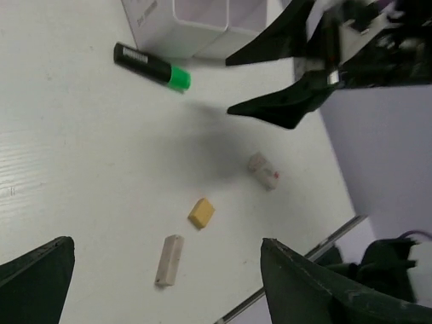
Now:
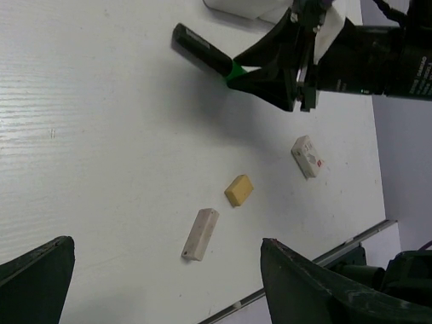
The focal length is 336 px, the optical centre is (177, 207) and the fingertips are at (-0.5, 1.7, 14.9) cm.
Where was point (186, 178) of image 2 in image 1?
[147, 211]
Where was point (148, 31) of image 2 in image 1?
[91, 86]
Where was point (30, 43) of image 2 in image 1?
out of view
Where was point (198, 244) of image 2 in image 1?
[168, 270]
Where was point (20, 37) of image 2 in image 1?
out of view
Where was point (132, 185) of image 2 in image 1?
[96, 225]
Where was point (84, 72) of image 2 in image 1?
[35, 131]
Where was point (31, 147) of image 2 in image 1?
out of view
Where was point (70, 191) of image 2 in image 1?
[36, 241]
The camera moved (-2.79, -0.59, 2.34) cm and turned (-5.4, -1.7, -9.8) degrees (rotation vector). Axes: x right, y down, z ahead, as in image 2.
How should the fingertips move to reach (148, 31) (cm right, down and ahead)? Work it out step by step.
In image 1: (91, 86)
Lens distortion: small
Without the rotation = (91, 86) rotated by (5.4, 1.7, 9.8) degrees = (123, 37)
Disparity in x = 123 - 148 = -25 px
Pixels from centre = 123 - 177 = -54 px
Depth = (focal length × move right - pixels from centre × move ahead) / disparity = (336 × (-2.79) - (-54) × 2.34) / (-25) = (-937.44 - (-126.36)) / (-25) = -811.08 / (-25) = 32.4 cm
Right of the camera = (x - centre x) × depth / focal length = (148 - 177) × 32.4 / 336 = -2.8 cm
Down from the camera = (y - centre y) × depth / focal length = (31 - 207) × 32.4 / 336 = -17.0 cm
Offset = (right, down, depth) - fingertips = (-2.8, -17.0, 32.4) - (-0.5, 1.7, 14.9) = (-2.3, -18.7, 17.5) cm
Between the fingers? no
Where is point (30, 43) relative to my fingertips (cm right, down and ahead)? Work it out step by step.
In image 1: out of view, so can't triangulate
Depth ≈ 25.0 cm
Right of the camera ≈ -11.1 cm
Down from the camera ≈ -12.3 cm
Offset = (right, down, depth) - fingertips = (-11.1, -12.3, 25.0) - (-0.5, 1.7, 14.9) = (-10.6, -14.0, 10.1) cm
Between the fingers? no
